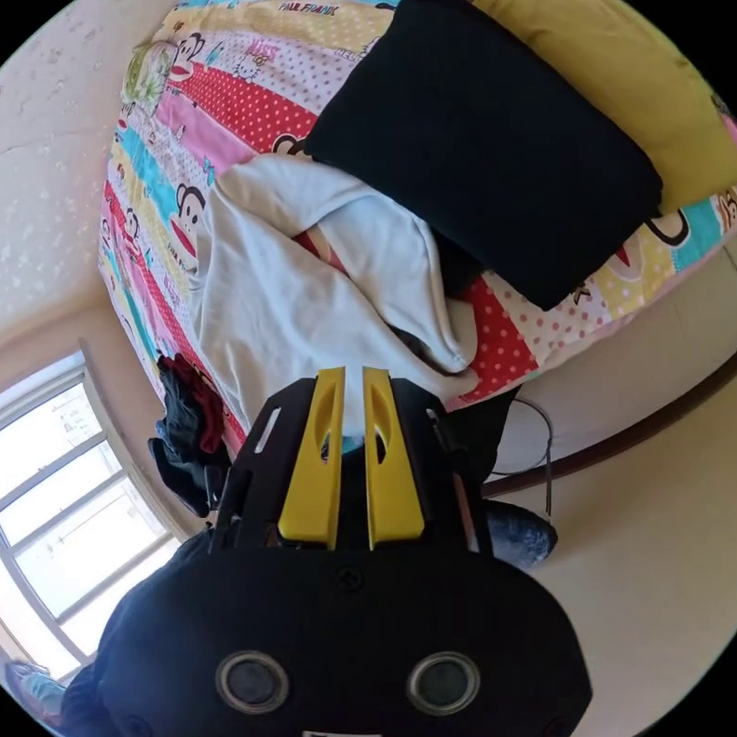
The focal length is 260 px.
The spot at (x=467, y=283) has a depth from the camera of 25 cm.
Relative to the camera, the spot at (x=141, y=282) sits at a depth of 68 cm.
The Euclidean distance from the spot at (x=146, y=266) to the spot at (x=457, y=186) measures 92 cm.
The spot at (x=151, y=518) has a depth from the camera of 109 cm.
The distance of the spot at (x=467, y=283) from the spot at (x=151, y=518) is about 195 cm.
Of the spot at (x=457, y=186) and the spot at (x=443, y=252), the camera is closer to the spot at (x=457, y=186).
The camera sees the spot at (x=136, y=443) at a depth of 112 cm.
